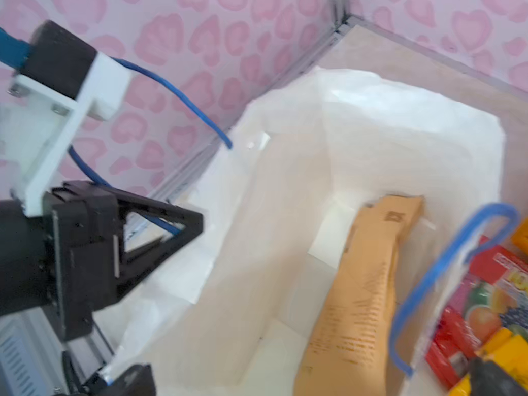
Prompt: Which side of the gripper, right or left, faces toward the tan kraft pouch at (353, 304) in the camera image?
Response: right

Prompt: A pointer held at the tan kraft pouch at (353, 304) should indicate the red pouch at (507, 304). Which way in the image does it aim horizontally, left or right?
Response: right

